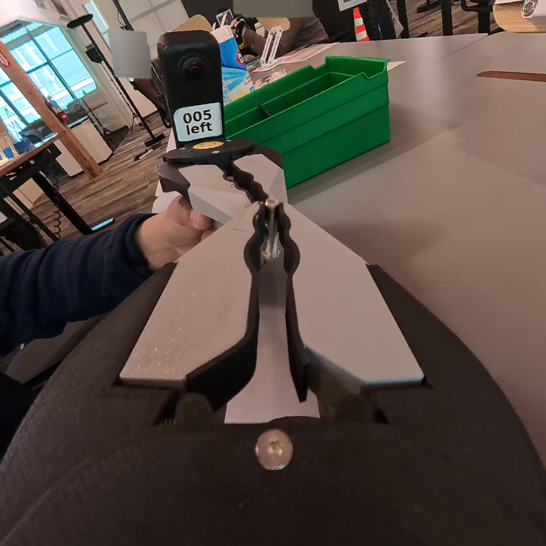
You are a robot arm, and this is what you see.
Relative to the camera, is the nut seen at 270,251 farther off than the green bin seen at 315,121? Write 1 for yes and 0 for no.
0
The nut seen at 270,251 to the green bin seen at 315,121, how far? (Unit: m) Digits only.
0.286
How far does the camera sit from the surface at 333,57? (Unit: m) Digits only.
0.470
